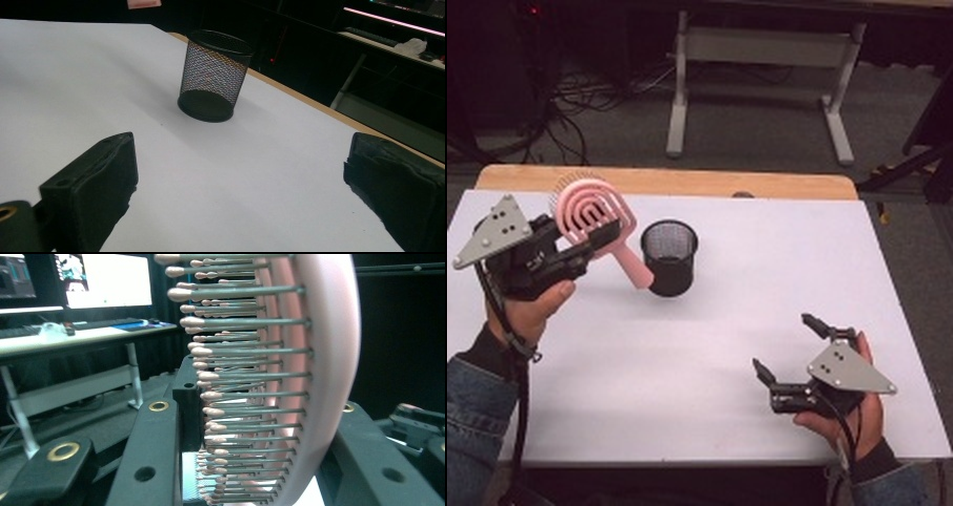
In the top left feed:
Confirm or deny: the cup @ (213, 77) is wider than 20 cm. Write 1 for yes and 0 for no.
Answer:
0
What is the maximum extent of the cup @ (213, 77), in centimeters?
Answer:
12.7
Tell me the distance from the viewpoint to the cup @ (213, 77). [centimeters]
Answer:
27.3
